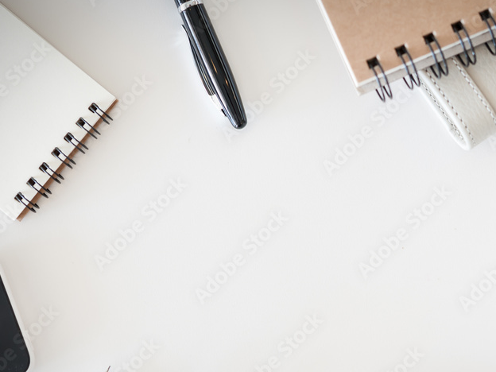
What's the camera's distance to the black spiral binding coil located at x=62, y=157?
Answer: 0.262 metres
Camera distance of the pen clip located at x=202, y=71?
Answer: 0.260 metres
What's the camera's distance to point x=332, y=152?
Answer: 0.266 metres
What's the range from the camera to point x=431, y=224?
Answer: 0.267 metres
What's the distance to point x=97, y=157 from the camera position?
Answer: 0.269 metres
